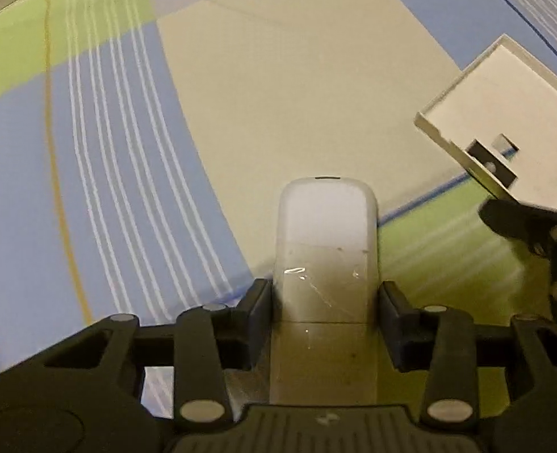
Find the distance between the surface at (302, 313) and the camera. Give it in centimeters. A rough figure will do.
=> about 15 centimeters
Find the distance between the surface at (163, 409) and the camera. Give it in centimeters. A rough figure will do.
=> about 15 centimeters
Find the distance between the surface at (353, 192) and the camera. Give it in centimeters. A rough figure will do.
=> about 16 centimeters
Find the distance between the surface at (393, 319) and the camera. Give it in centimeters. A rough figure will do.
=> about 12 centimeters
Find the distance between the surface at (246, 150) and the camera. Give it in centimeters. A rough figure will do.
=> about 19 centimeters
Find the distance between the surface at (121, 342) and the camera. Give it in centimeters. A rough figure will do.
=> about 9 centimeters
